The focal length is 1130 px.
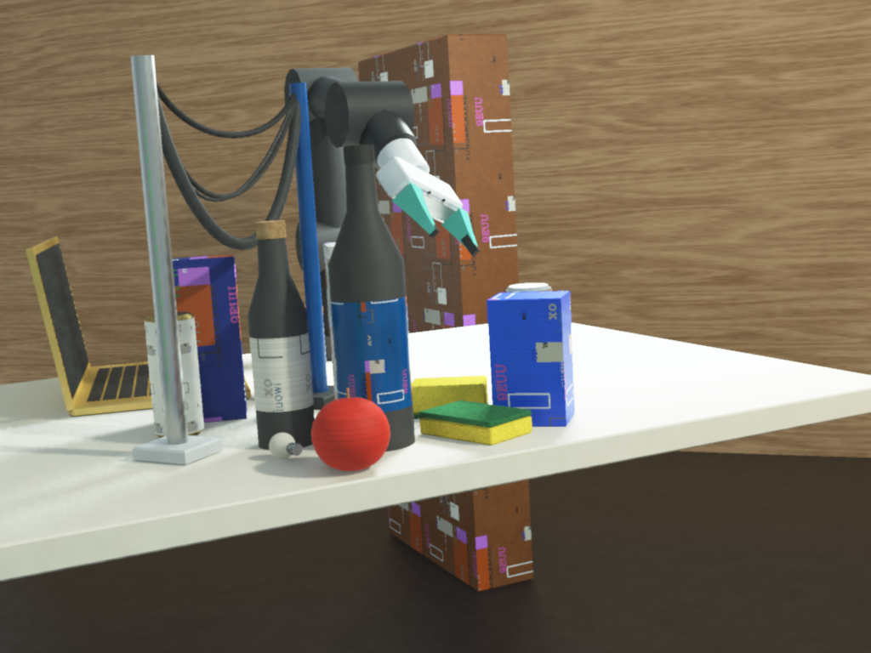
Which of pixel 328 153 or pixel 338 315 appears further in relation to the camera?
pixel 328 153

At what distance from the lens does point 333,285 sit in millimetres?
1115

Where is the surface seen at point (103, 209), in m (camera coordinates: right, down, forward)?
(-1.586, -0.559, 5.411)

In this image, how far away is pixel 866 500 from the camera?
3815 millimetres

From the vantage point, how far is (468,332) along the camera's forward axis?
1910 millimetres

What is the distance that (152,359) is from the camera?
122.1cm

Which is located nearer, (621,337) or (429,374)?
(429,374)

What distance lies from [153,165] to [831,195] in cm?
361.7

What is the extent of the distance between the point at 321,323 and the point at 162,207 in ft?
1.00

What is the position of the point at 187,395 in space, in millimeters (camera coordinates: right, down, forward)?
(-268, 75, 1227)

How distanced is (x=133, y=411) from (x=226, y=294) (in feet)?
0.73

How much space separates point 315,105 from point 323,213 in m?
0.17

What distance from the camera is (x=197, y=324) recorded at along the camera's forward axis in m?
1.29

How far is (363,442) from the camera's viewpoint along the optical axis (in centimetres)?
102.4

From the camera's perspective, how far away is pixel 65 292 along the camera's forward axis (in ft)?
5.22

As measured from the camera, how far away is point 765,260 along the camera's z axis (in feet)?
14.32

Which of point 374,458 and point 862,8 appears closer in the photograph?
point 374,458

